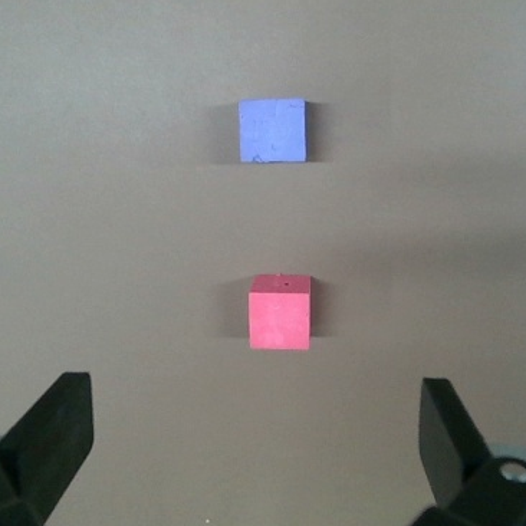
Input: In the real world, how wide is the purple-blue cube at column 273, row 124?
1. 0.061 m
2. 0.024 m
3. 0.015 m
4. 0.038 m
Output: 1. 0.061 m
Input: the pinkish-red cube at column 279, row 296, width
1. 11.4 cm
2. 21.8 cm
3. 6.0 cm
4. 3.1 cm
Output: 3. 6.0 cm
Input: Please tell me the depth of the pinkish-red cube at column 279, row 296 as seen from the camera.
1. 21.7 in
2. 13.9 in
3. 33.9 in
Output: 1. 21.7 in
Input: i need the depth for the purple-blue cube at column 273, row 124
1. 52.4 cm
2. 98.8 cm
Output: 1. 52.4 cm
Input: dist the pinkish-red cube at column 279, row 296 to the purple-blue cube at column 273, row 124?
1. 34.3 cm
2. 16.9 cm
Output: 2. 16.9 cm
